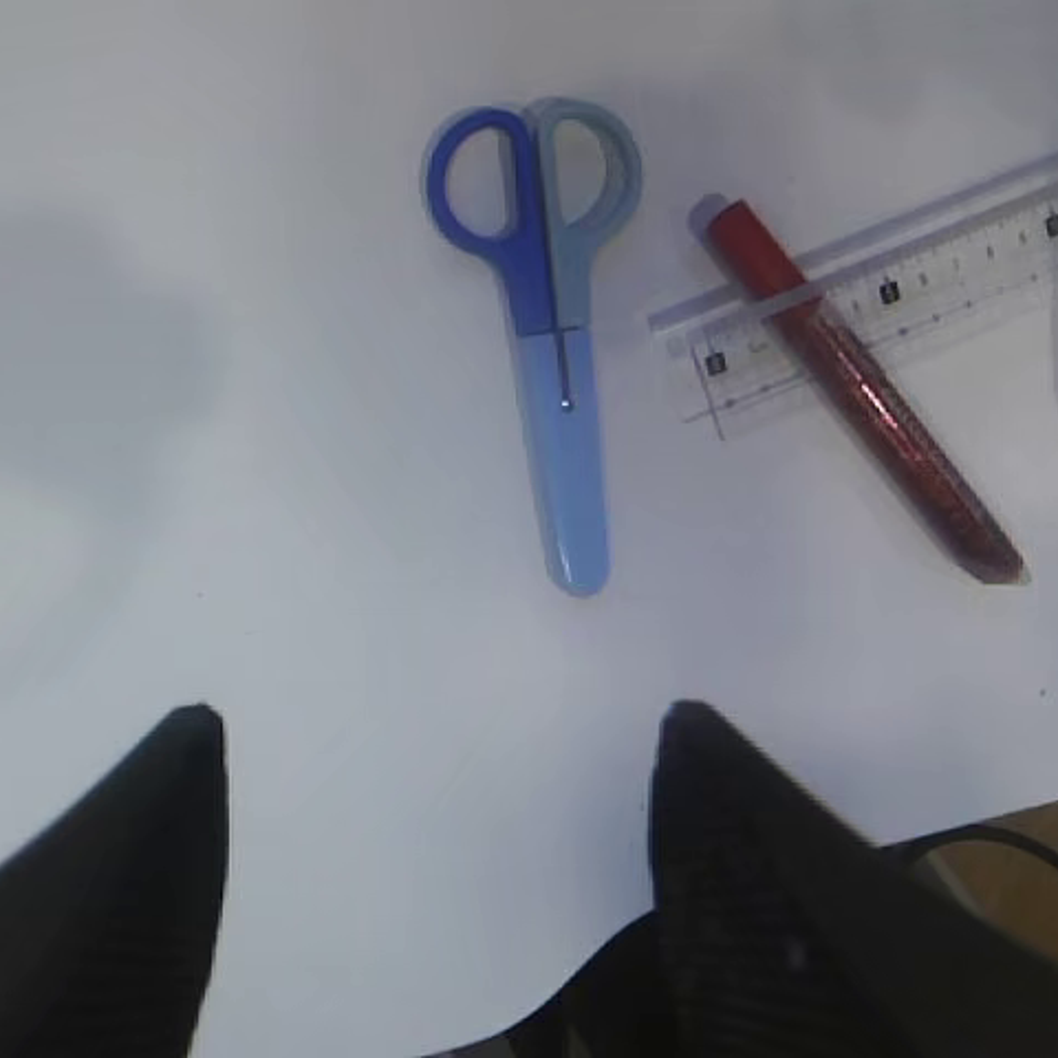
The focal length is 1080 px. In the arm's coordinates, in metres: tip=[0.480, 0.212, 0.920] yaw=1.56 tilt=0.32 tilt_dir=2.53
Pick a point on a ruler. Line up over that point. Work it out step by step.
Ruler: pixel (990, 252)
Going straight down, the gripper lands at: (320, 558)
Error right in the image ≈ 0.174 m
Error up in the image ≈ 0.079 m
Image right, in the arm's axes = (cos(yaw), sin(yaw)) = (cos(1.56), sin(1.56)) = (0.011, 1.000)
Image up, in the arm's axes = (-sin(yaw), cos(yaw)) = (-1.000, 0.011)
Move = error right · image right + error up · image up = 0.174 · (0.011, 1.000) + 0.079 · (-1.000, 0.011) = (-0.077, 0.175) m
Target = tip + move = (0.480, 0.212) + (-0.077, 0.175) = (0.403, 0.387) m
Length of the move = √((-0.077)² + 0.175²) = 0.191 m
Lined up before moving (within 0.02 m)? 0.191 ≥ 0.02, so no
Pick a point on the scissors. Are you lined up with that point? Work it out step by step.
Scissors: pixel (541, 254)
Going straight down, the gripper lands at: (320, 558)
Error right in the image ≈ 0.054 m
Error up in the image ≈ 0.076 m
Image right, in the arm's axes = (cos(yaw), sin(yaw)) = (cos(1.56), sin(1.56)) = (0.011, 1.000)
Image up, in the arm's axes = (-sin(yaw), cos(yaw)) = (-1.000, 0.011)
Move = error right · image right + error up · image up = 0.054 · (0.011, 1.000) + 0.076 · (-1.000, 0.011) = (-0.075, 0.055) m
Target = tip + move = (0.480, 0.212) + (-0.075, 0.055) = (0.405, 0.267) m
Length of the move = √((-0.075)² + 0.055²) = 0.093 m
Lined up (within 0.02 m)? 0.093 ≥ 0.02, so no
